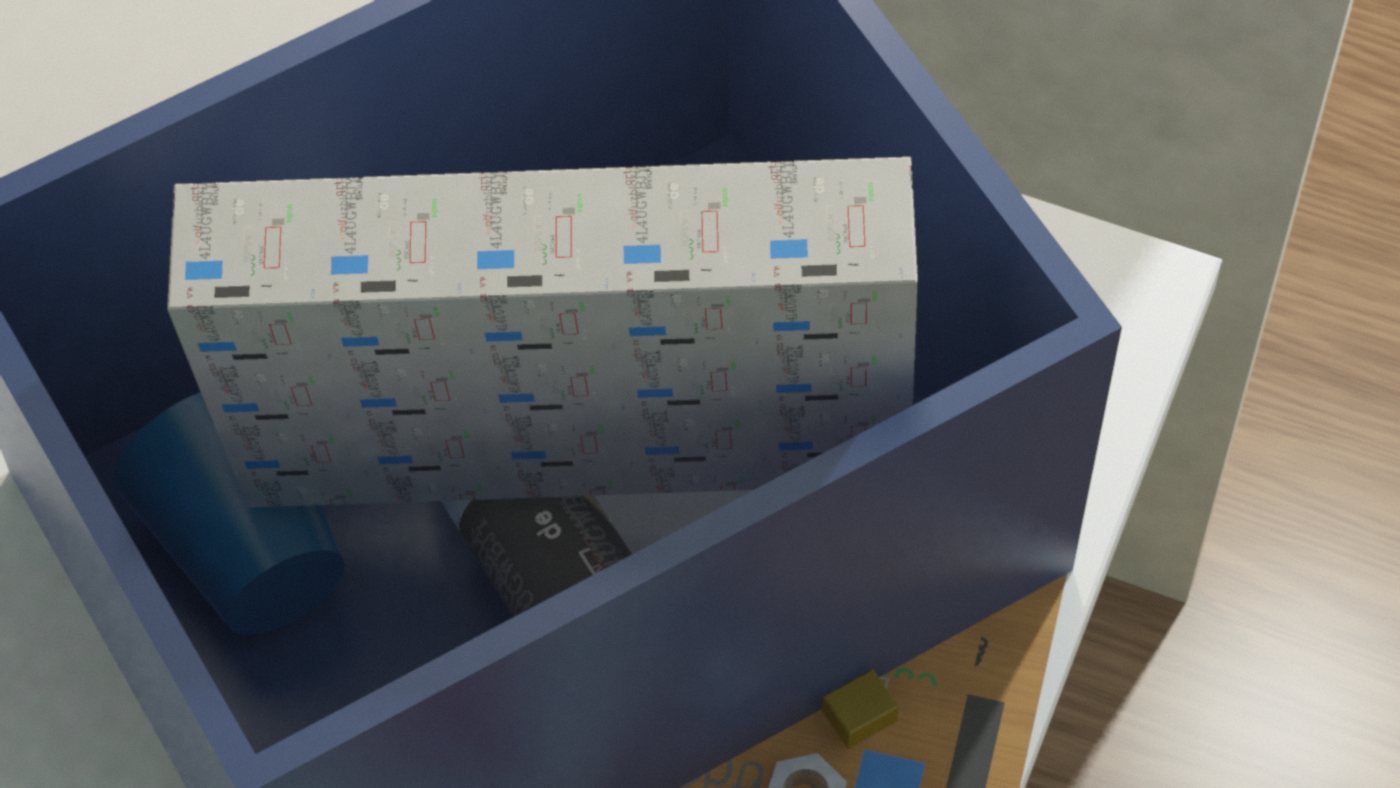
Question: Give me the range from the camera to the surface at x=544, y=684. (Unit: m) Answer in JSON.
Answer: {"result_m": 1.34}

Question: If you measured from the camera, would the box located at x=545, y=327 or the surface at x=1238, y=198 be closer? Answer in JSON.
Answer: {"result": "box located at x=545, y=327"}

Question: Depth to the block located at x=860, y=709, please. (Unit: m) Answer in JSON.
Answer: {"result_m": 1.51}

Question: between the surface at x=1392, y=83 and the surface at x=642, y=664 which is further from camera
Answer in JSON.
Answer: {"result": "surface at x=1392, y=83"}

Question: What is the depth value of the surface at x=566, y=163 in m? Answer in JSON.
Answer: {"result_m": 1.62}

